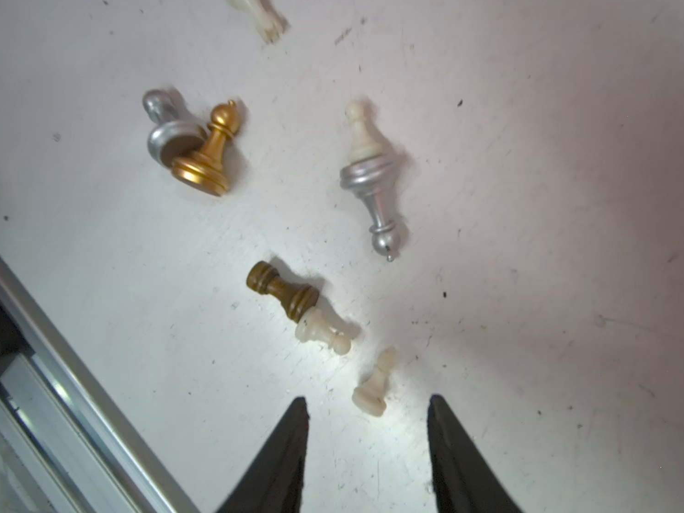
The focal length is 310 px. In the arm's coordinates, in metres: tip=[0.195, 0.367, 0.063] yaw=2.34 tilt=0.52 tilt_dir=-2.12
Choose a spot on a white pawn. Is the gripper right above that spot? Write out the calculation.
White pawn: pixel (372, 386)
Spot straight below the gripper: (387, 358)
Offset right in the picture ≈ -0.007 m
Offset up in the picture ≈ -0.013 m
Picture right, in the arm's axes = (cos(yaw), sin(yaw)) = (cos(2.34), sin(2.34)) = (-0.696, 0.718)
Picture up, in the arm's axes = (-sin(yaw), cos(yaw)) = (-0.718, -0.696)
Move = offset right × picture right + offset up × picture up = -0.007 × (-0.696, 0.718) + (-0.013) × (-0.718, -0.696) = (0.014, 0.004) m
Target = tip + move = (0.195, 0.367) + (0.014, 0.004) = (0.209, 0.371) m
Distance to move = √(0.014² + 0.004²) = 0.015 m
Lined up (within 0.02 m)? 0.015 < 0.02, so yes
